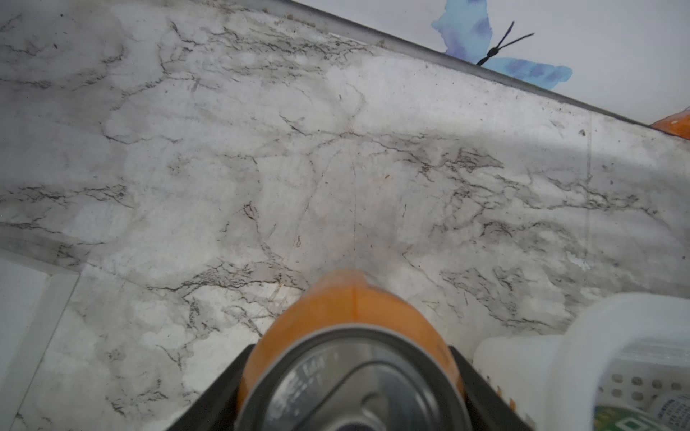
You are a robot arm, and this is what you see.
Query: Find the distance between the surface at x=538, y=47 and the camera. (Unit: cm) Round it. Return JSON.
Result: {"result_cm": 19}
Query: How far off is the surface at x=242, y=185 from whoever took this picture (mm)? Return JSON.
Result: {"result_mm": 178}
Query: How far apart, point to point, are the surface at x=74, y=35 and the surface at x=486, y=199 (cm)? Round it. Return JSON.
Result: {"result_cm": 34}
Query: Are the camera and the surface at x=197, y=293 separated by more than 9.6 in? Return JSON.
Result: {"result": false}
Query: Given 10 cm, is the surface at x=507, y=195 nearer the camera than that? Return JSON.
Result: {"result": false}
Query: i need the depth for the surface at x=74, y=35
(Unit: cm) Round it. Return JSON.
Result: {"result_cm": 18}
